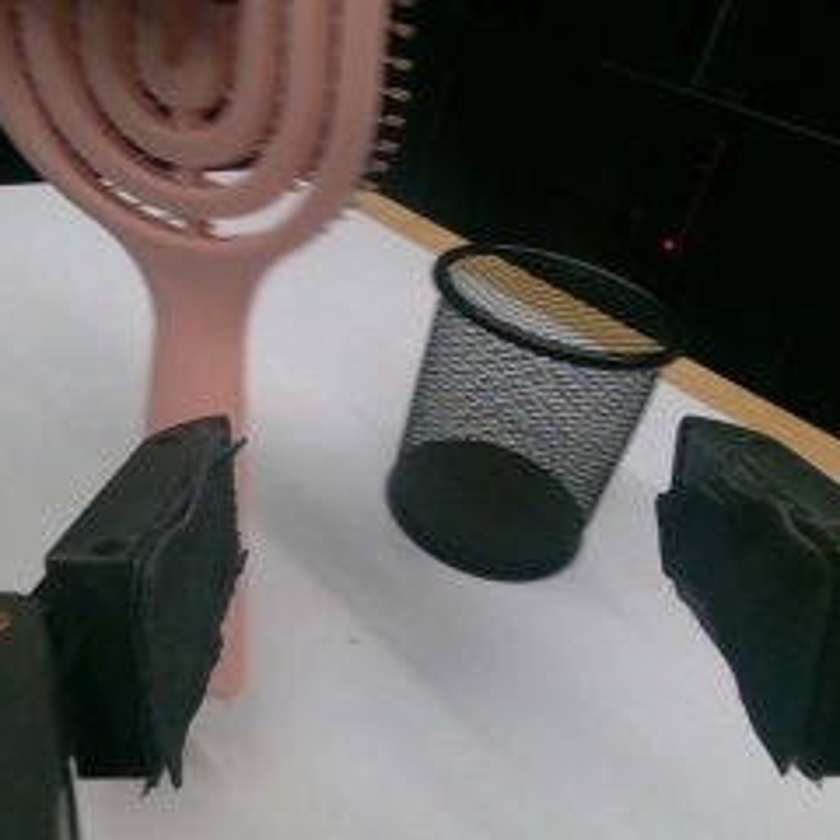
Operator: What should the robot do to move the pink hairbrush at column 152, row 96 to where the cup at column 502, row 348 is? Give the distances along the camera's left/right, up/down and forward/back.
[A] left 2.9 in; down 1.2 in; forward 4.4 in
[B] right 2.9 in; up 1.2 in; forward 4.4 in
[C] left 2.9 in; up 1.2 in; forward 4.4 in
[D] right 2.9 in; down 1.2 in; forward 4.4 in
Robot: [D]
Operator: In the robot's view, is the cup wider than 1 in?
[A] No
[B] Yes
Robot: [B]
